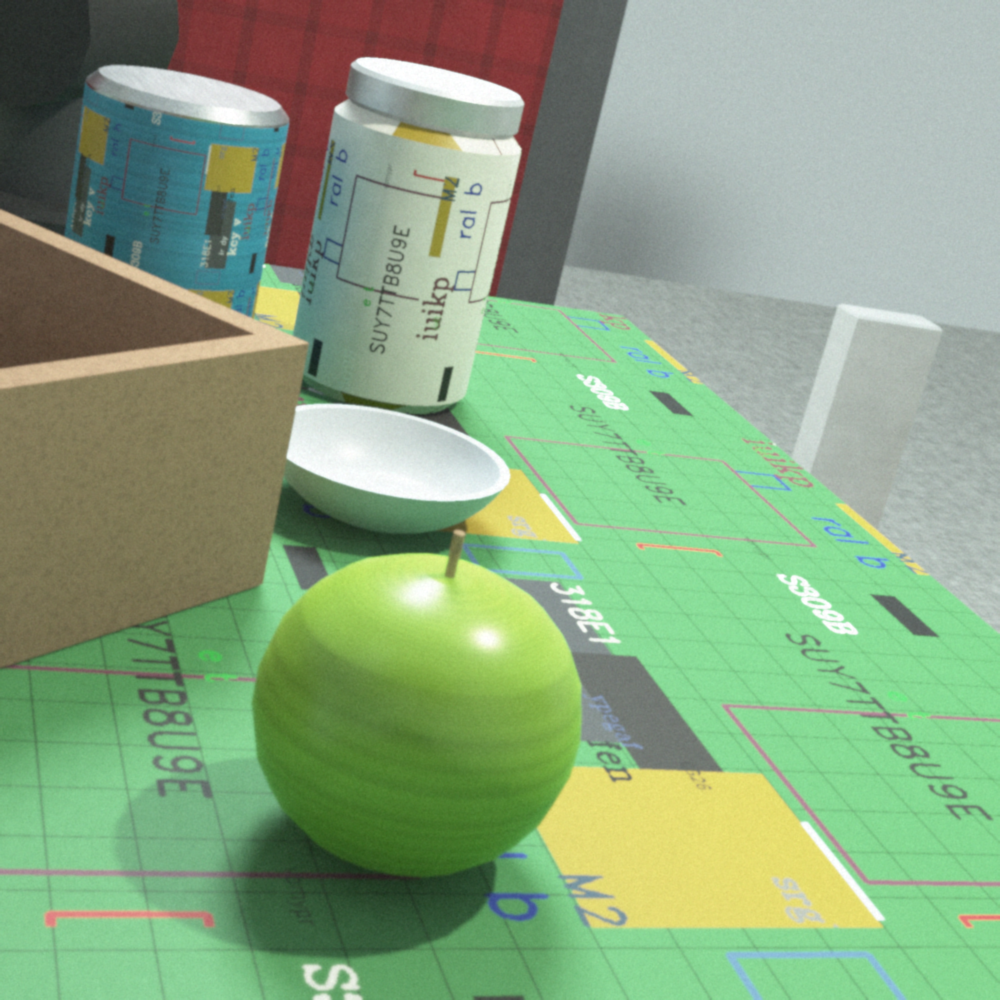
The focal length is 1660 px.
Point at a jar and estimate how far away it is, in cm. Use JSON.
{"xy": [406, 235], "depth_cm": 63.6}
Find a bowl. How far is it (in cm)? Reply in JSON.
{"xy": [389, 466], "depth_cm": 59.0}
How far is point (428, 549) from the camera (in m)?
0.545
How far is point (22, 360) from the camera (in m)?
0.515
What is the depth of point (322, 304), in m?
0.657
